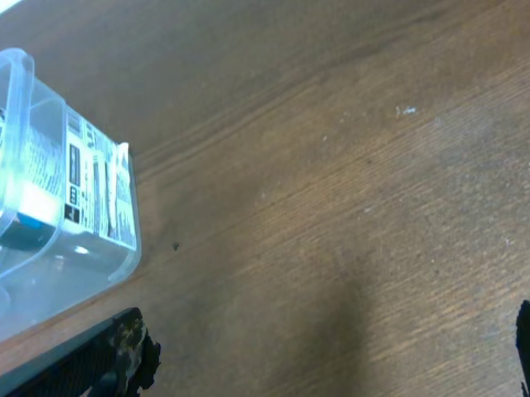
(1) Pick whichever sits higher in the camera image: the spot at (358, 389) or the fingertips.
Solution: The fingertips.
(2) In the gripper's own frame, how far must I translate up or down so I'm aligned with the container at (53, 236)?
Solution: 23 millimeters down.
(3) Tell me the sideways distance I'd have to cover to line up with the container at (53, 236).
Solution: 136 millimeters left.
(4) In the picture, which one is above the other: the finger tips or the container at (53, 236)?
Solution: The container at (53, 236).
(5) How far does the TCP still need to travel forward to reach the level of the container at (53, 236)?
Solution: 85 millimeters.
